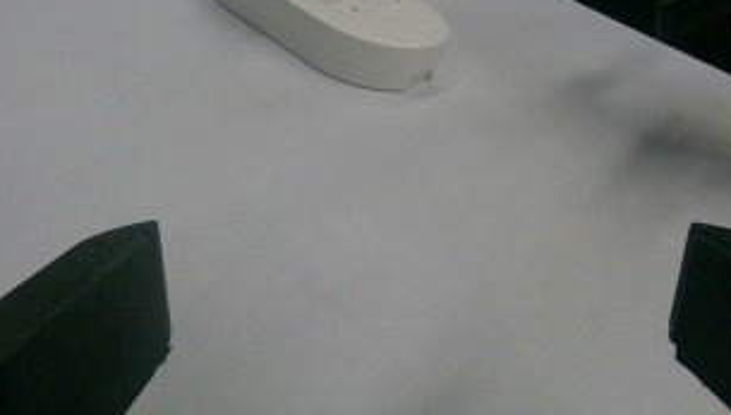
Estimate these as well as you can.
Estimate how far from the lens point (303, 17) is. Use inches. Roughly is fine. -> I'd estimate 12 in.
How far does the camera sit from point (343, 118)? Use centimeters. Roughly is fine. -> Estimated at 28 cm.
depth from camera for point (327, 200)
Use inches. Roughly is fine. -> Roughly 9 in from the viewpoint.
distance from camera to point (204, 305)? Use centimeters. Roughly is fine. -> Estimated at 18 cm.
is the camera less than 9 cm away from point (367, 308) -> No.
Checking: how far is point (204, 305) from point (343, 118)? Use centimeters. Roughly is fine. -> ~14 cm
